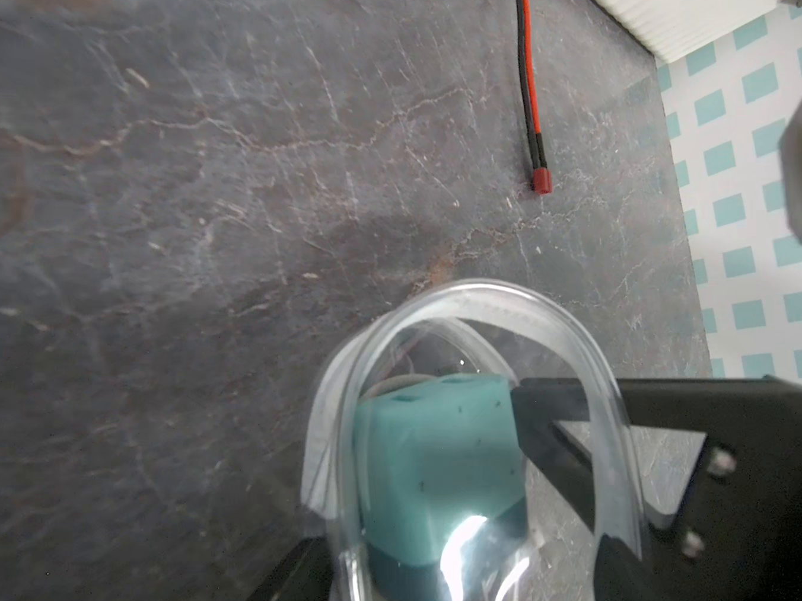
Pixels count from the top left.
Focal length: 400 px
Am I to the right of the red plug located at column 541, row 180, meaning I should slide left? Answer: no
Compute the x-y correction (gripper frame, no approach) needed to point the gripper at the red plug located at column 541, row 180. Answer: right: 45 millimetres, then up: 62 millimetres
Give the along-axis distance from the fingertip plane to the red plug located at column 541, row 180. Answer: 163 millimetres
